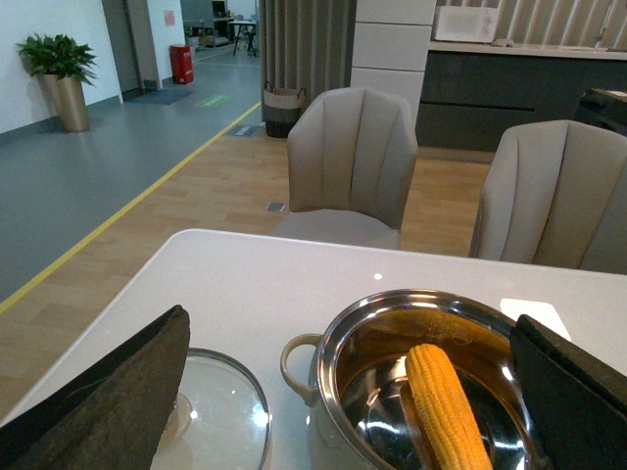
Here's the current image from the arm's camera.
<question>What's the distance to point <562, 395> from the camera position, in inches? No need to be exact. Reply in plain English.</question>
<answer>It's roughly 3 inches from the lens.</answer>
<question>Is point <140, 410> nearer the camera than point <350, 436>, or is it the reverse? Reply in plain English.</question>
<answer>Point <140, 410> is closer.</answer>
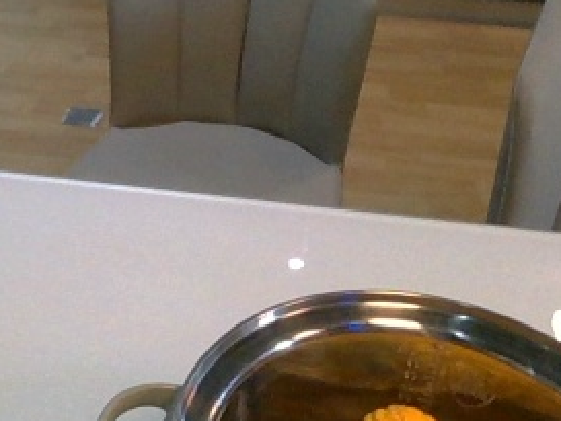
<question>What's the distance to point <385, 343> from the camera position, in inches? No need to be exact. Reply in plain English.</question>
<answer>It's roughly 18 inches from the lens.</answer>
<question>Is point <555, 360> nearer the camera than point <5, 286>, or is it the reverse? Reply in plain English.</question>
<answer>Point <555, 360> is closer.</answer>
